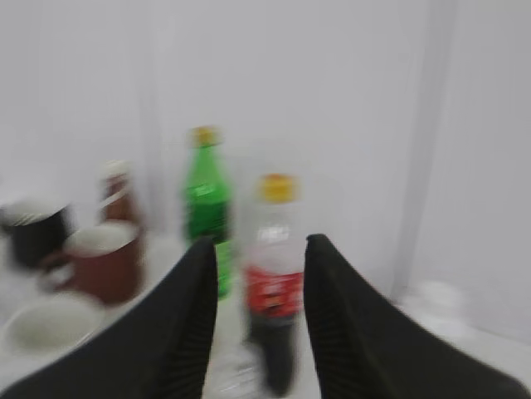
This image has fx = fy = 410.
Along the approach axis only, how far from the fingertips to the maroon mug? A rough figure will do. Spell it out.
thirty centimetres
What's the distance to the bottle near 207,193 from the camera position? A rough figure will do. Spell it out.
forty-five centimetres
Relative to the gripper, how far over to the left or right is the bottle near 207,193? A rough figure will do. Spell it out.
left six centimetres
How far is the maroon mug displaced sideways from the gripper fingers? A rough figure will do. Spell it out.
left eighteen centimetres
